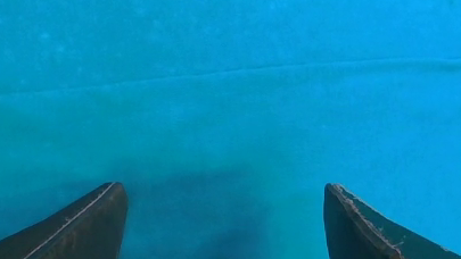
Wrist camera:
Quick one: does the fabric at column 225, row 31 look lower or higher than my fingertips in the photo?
higher
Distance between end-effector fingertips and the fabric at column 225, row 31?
0.072 metres
